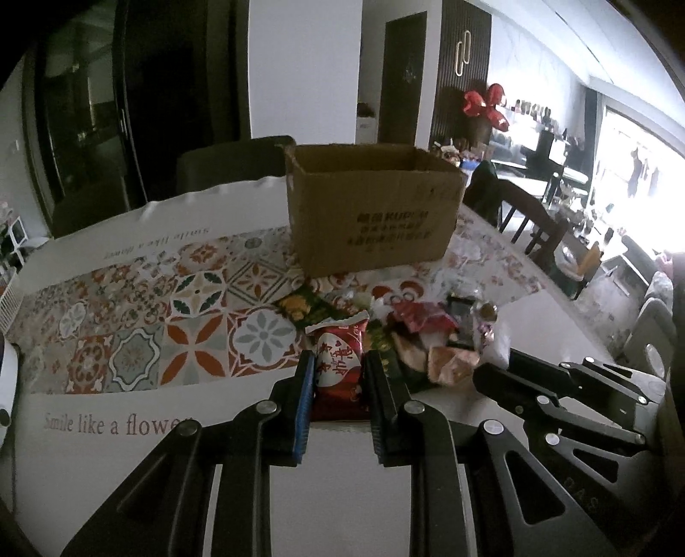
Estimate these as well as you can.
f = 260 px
The tiled-pattern runner near <171, 309> is how far from the open brown cardboard box near <373, 210>?
A. 19.8 cm
B. 30.2 cm
B
Report the depth value at the red snack packet near <341, 364>.
A. 11.4 cm
B. 18.3 cm
A
How far into the scene is the open brown cardboard box near <373, 210>, counting from the camera?
A. 52.7 cm
B. 31.0 cm
B
